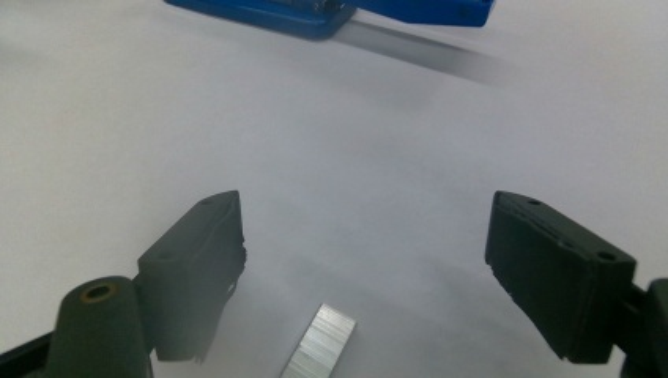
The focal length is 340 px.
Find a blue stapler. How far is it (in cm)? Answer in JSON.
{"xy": [309, 19], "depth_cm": 19.6}
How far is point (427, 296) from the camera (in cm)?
11.6
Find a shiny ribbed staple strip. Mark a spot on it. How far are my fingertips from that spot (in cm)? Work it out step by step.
Where the fingertips would meet: pixel (360, 208), depth ≈ 11.2 cm
Shiny ribbed staple strip: pixel (315, 355), depth ≈ 10.7 cm
Forward = object depth − fingertip depth = 10.7 − 11.2 = -0.5 cm
Right of the fingertips ≈ -1.4 cm
Down from the fingertips ≈ 4.6 cm
Total distance = √(forward² + right² + down²) = √((-0.5)² + (-1.4)² + 4.6²) = 4.8 cm
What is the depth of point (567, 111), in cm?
16.3
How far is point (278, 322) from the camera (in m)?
0.113
